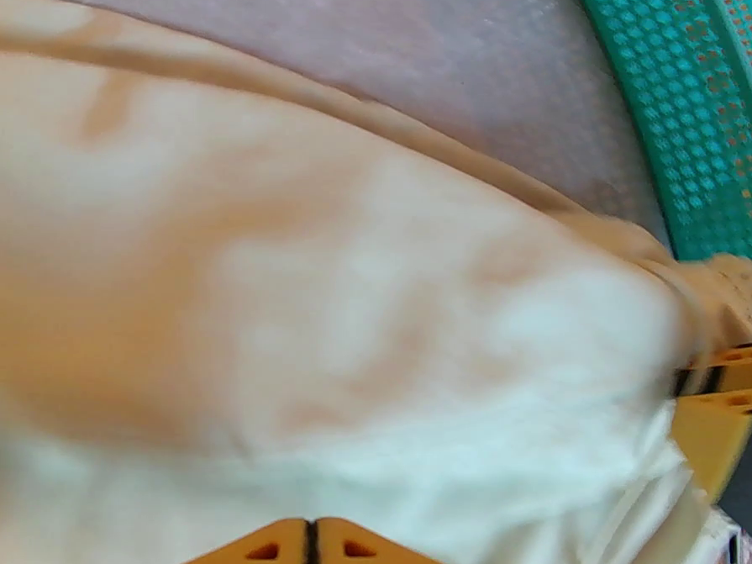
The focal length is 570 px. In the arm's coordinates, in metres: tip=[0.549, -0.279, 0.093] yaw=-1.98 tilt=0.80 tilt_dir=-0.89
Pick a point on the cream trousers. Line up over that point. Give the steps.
Cream trousers: pixel (229, 271)
Going straight down, the gripper lands at: (173, 459)
Offset right in the image ~ 0.013 m
Offset up in the image ~ 0.051 m
Image right, in the arm's axes = (cos(yaw), sin(yaw)) = (cos(-1.98), sin(-1.98)) = (-0.398, -0.917)
Image up, in the arm's axes = (-sin(yaw), cos(yaw)) = (0.917, -0.398)
Move = offset right * image right + offset up * image up = 0.013 * (-0.398, -0.917) + 0.051 * (0.917, -0.398) = (0.042, -0.032) m
Goal = tip + move = (0.549, -0.279) + (0.042, -0.032) = (0.591, -0.311) m
Distance to move = sqrt(0.042**2 + (-0.032)**2) = 0.053 m
Lined up to begin with (within 0.02 m)? 0.053 >= 0.02, so no
